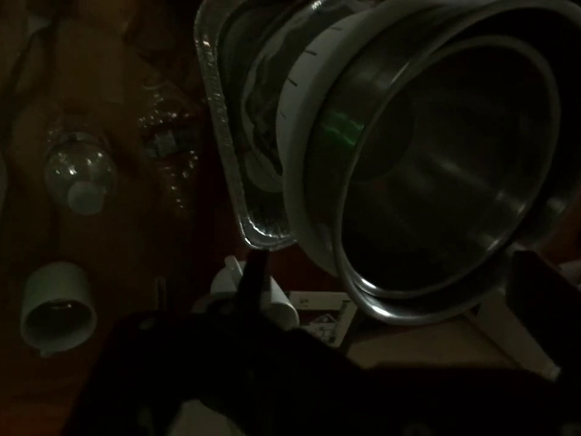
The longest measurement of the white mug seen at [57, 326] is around 0.112 m.
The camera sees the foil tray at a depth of 0.372 m.
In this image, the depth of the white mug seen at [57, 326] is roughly 0.570 m.
